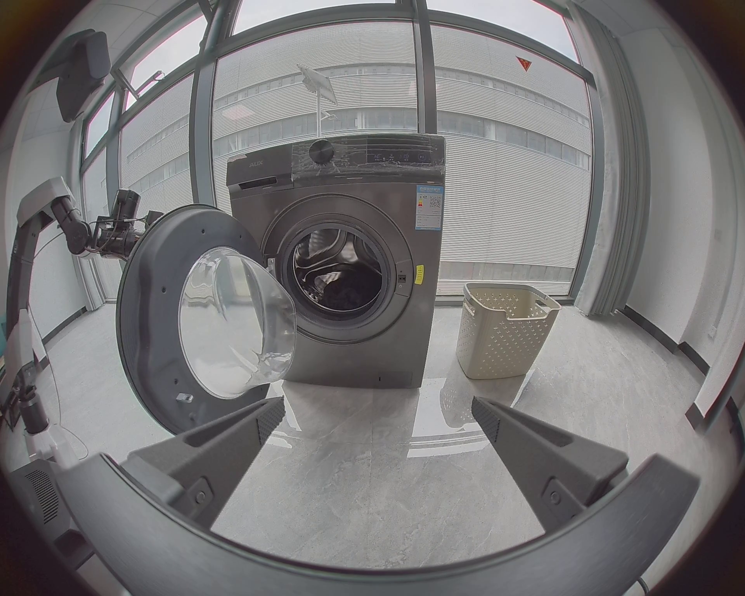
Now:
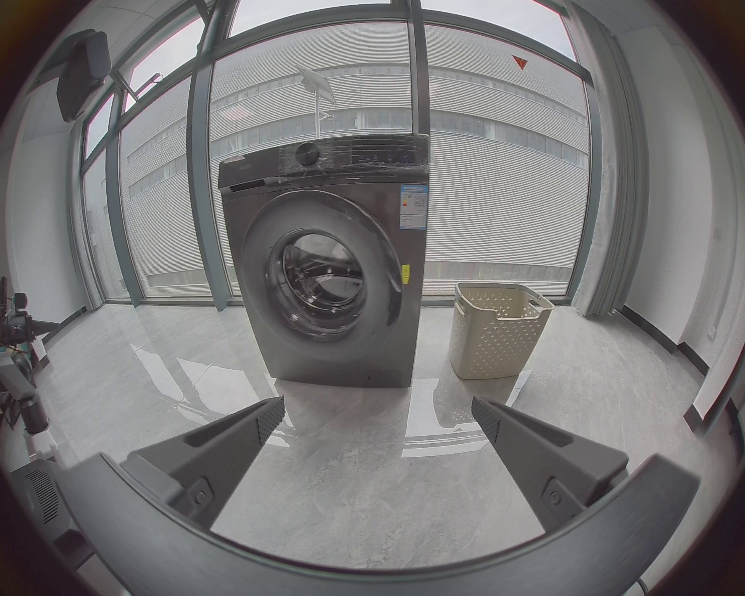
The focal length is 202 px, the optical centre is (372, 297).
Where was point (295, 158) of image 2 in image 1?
[308, 156]
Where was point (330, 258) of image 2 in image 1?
[339, 258]
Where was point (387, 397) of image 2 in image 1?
[397, 398]
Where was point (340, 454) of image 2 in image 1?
[353, 456]
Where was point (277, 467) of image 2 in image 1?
[289, 471]
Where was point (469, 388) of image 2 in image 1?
[478, 388]
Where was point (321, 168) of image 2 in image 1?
[336, 166]
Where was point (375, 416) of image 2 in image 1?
[386, 417]
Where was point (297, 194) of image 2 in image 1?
[310, 193]
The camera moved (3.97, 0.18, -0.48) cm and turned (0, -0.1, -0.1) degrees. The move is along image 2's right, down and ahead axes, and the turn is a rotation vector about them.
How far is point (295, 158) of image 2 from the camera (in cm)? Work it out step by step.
Same point in image 1: (308, 156)
Lens distortion: too large to triangulate
Depth by eye ~ 42.2 cm
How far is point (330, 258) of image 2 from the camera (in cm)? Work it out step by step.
Same point in image 1: (339, 258)
Lens distortion: small
Without the rotation = (339, 258) rotated by (0, 0.1, 0.1) degrees = (339, 258)
Parallax in x = 339 - 330 = 9 px, too small to triangulate
Depth by eye ~ 56.8 cm
